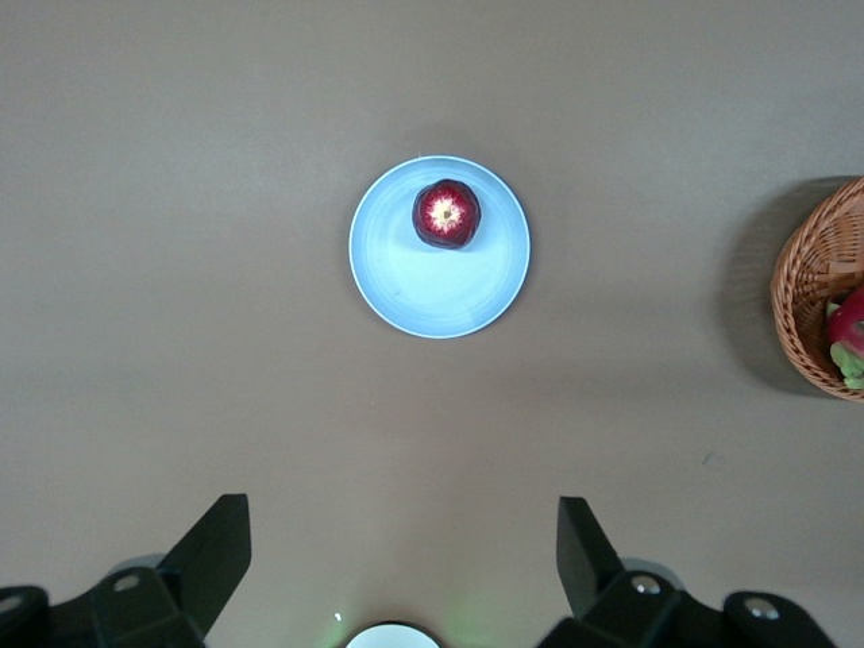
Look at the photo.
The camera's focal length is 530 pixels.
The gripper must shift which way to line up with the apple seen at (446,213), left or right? right
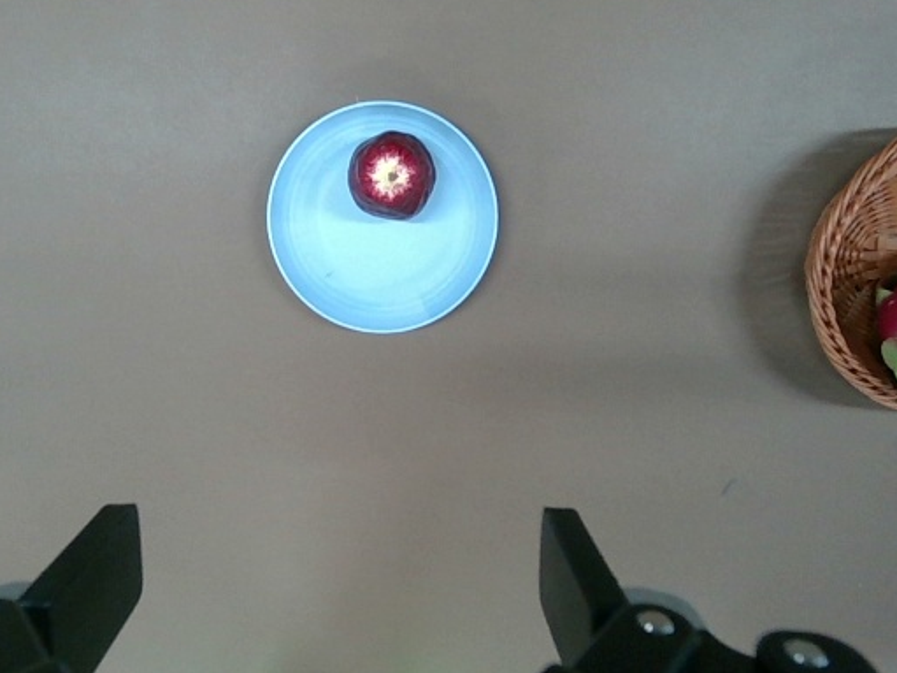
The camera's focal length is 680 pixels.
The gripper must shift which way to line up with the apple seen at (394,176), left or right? right
